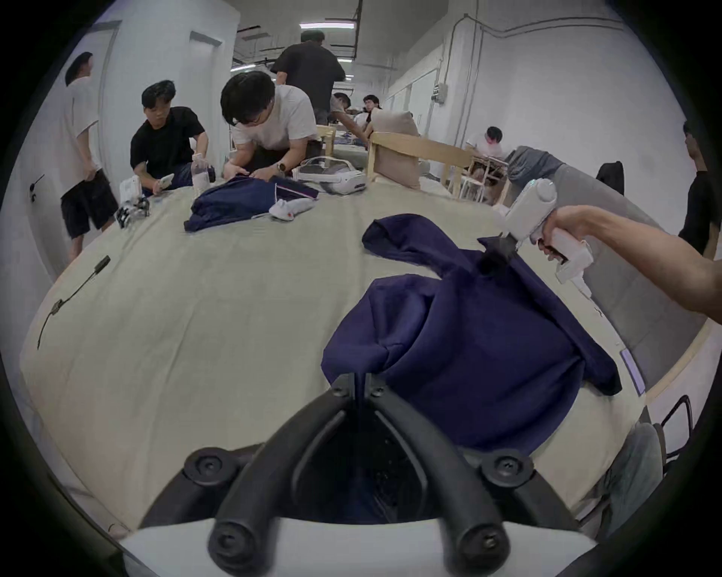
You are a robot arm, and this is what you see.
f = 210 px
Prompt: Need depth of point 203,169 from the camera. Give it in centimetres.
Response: 57.8 cm

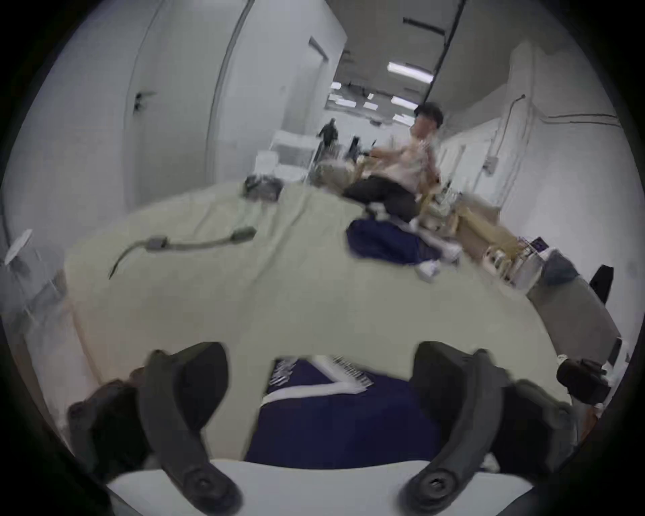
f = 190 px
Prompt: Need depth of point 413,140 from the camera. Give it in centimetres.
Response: 105.9 cm

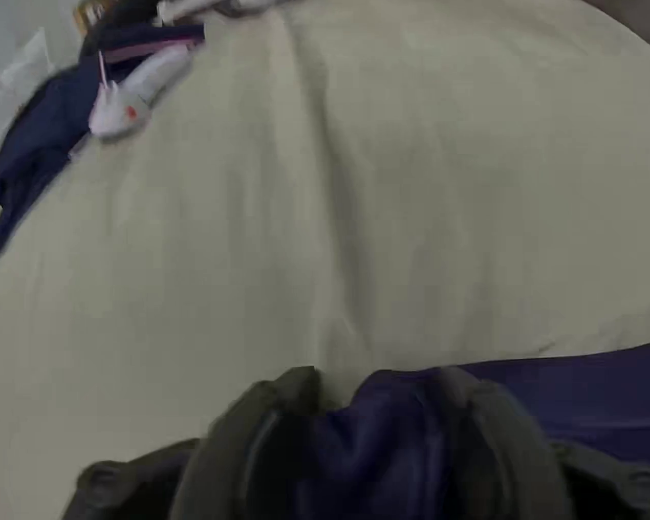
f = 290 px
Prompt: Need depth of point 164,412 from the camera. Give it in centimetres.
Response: 11.5 cm

